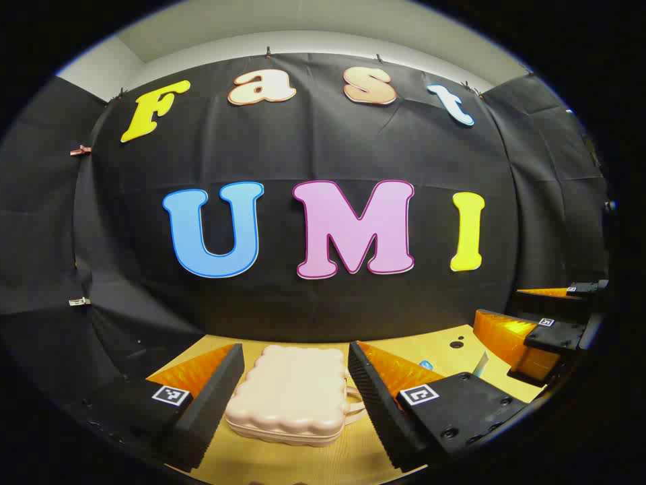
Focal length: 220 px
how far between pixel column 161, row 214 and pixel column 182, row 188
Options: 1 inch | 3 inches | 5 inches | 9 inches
5 inches

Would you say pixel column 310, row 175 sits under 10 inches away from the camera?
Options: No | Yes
No

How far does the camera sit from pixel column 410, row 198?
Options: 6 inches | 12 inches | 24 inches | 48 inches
24 inches

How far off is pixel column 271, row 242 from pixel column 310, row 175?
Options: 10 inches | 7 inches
10 inches

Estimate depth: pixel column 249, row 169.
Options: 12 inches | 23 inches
23 inches

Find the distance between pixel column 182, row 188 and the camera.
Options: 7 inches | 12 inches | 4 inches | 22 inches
22 inches

